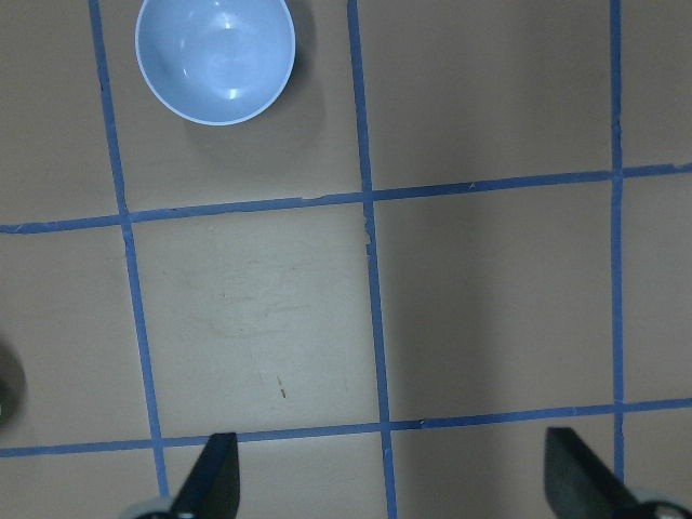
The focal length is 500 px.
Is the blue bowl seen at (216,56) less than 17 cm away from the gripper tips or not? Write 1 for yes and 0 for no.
0
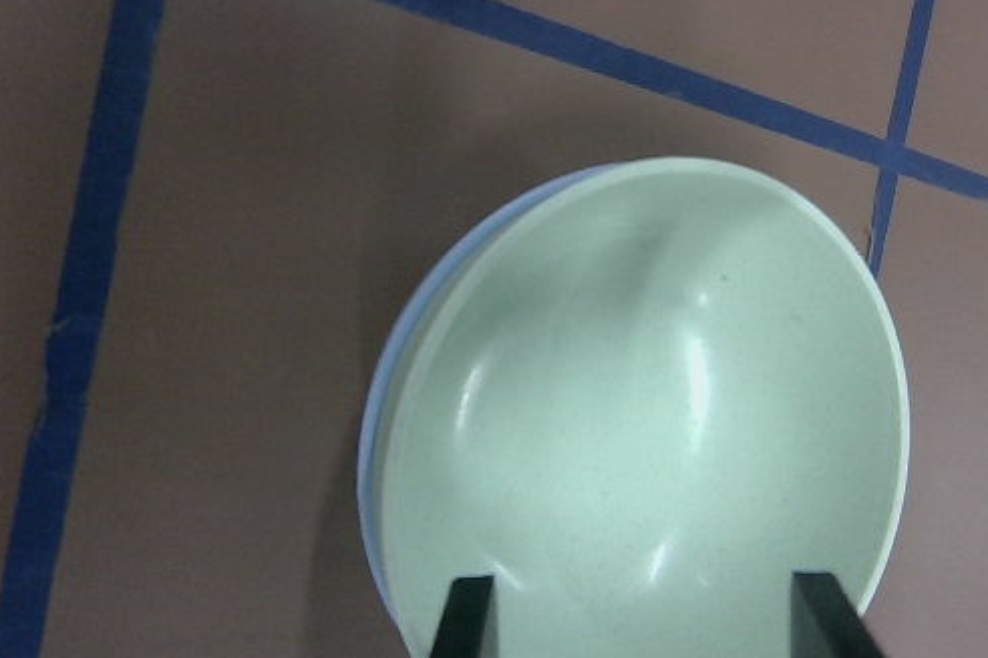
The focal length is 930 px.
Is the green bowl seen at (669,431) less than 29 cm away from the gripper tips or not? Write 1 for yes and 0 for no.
1
